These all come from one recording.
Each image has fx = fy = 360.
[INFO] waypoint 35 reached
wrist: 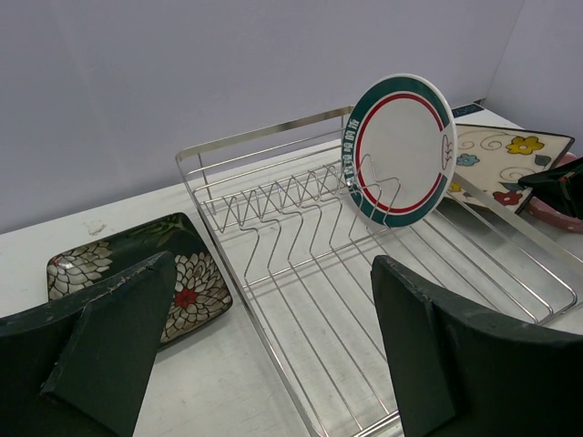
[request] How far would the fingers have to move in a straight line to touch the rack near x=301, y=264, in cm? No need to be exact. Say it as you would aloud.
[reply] Thirty-four centimetres.
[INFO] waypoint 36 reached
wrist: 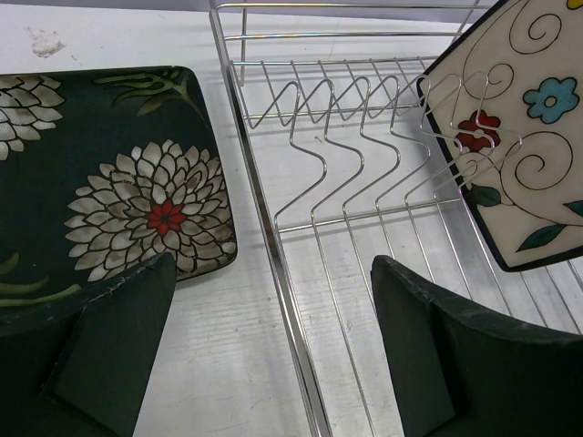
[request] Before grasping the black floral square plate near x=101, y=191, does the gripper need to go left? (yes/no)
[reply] Yes.
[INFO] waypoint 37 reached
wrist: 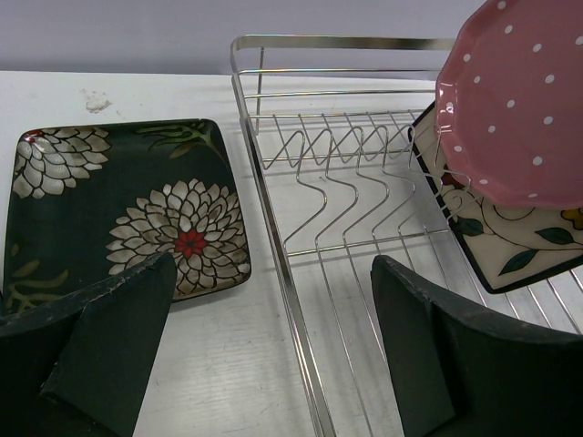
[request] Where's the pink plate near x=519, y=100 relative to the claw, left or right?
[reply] Right.
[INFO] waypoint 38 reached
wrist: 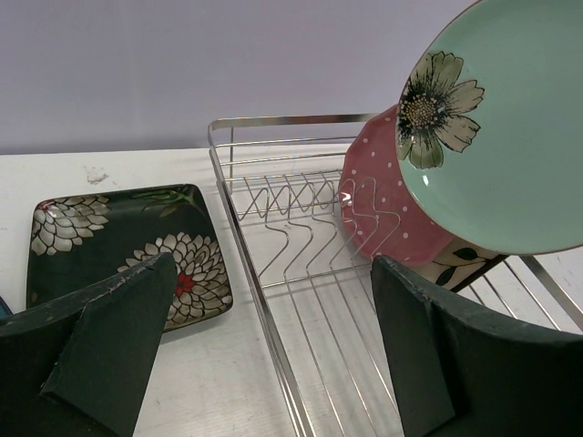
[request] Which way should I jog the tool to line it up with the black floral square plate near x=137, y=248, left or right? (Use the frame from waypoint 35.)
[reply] Left.
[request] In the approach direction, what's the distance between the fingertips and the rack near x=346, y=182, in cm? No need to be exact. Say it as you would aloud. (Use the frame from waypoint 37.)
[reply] Twenty-one centimetres.
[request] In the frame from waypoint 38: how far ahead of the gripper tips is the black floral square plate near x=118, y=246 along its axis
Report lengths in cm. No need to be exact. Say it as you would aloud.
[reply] Sixteen centimetres.
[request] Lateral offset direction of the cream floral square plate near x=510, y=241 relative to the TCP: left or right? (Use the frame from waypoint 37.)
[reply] Right.
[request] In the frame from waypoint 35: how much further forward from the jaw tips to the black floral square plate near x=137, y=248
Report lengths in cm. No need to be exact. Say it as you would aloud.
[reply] Twenty centimetres.
